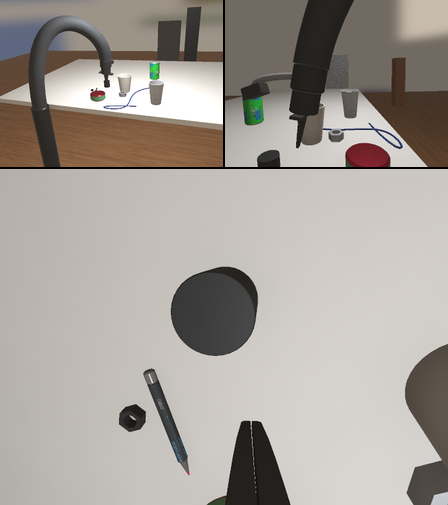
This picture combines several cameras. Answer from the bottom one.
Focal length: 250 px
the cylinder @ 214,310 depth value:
11.0 centimetres
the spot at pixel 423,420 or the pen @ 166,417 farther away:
the pen @ 166,417
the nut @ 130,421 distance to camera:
18.5 centimetres
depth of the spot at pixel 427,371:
13.3 centimetres
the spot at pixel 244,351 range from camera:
15.8 centimetres
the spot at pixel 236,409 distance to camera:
17.2 centimetres
